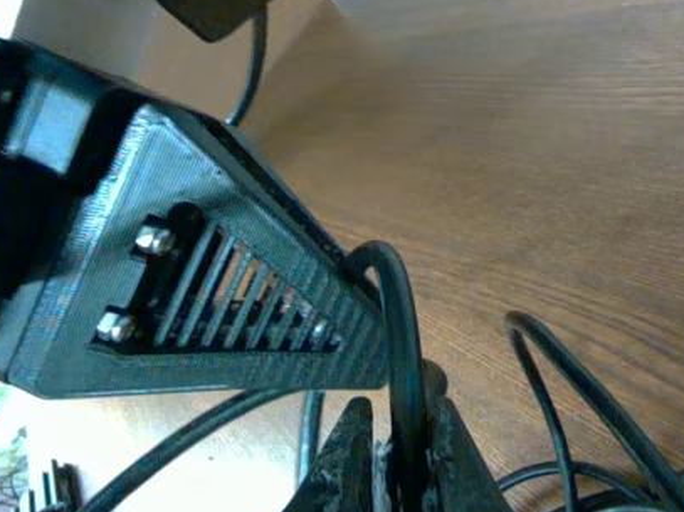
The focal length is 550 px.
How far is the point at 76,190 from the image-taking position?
0.112 meters

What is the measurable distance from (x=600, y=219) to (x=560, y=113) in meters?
0.114

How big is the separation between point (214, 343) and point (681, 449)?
200 mm

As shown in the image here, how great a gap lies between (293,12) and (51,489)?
80.1 centimetres

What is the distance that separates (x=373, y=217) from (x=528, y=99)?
16.3 centimetres

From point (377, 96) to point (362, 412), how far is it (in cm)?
57.7

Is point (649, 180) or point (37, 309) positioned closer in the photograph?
point (37, 309)

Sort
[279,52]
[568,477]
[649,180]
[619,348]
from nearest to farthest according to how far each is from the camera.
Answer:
[568,477] < [619,348] < [649,180] < [279,52]

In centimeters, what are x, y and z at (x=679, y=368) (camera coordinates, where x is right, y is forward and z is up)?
(15.2, 23.1, -5.1)

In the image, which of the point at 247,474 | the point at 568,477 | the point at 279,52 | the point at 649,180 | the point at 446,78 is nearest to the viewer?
the point at 568,477

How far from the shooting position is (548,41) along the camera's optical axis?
1.474 feet

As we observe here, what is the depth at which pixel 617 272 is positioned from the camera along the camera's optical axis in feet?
0.920

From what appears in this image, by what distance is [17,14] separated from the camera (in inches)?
4.90

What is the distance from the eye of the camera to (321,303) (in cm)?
12.6

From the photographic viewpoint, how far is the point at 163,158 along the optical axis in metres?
0.112

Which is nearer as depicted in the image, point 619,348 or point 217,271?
point 217,271

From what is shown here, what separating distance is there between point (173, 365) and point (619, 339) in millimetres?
221

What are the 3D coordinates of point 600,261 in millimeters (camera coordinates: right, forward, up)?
(145, 292, -3)

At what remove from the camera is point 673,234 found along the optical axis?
269 millimetres

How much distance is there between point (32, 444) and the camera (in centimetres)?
72.4

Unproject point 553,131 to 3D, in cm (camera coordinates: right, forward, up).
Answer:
(15.4, 38.0, 9.0)

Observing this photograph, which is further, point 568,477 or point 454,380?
point 454,380

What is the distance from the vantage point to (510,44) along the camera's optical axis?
0.489 meters
